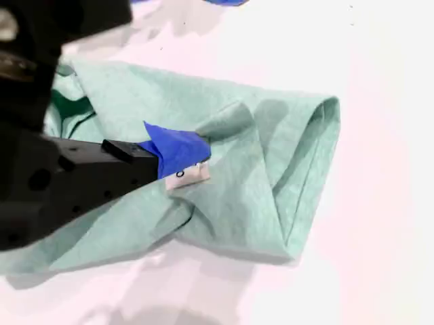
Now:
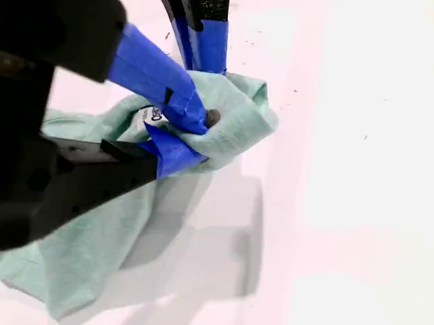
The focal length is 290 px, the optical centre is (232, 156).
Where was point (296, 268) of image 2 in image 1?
out of view
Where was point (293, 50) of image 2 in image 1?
out of view
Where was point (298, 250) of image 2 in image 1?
out of view
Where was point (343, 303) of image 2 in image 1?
out of view
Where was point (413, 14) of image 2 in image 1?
out of view
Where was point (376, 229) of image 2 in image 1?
out of view
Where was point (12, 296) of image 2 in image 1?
out of view
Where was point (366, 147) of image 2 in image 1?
out of view
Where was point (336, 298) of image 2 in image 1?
out of view
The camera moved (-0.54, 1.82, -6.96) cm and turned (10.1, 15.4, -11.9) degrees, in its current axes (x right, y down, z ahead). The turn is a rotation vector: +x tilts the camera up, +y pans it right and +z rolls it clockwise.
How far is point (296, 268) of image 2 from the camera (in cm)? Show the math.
Match in image 1: out of view, so can't triangulate
Estimated depth: about 15.7 cm
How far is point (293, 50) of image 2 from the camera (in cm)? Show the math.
Match in image 1: out of view, so can't triangulate
Estimated depth: about 24.3 cm
